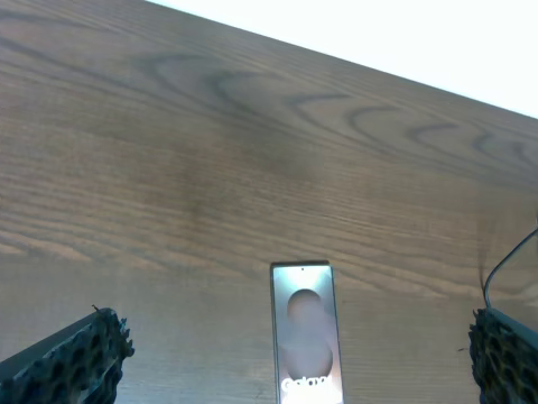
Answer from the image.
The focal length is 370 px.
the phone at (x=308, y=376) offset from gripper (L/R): right: 0.02 m
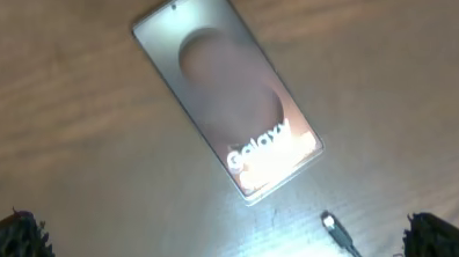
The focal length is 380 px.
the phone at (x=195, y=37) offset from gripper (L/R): left: 0.02 m
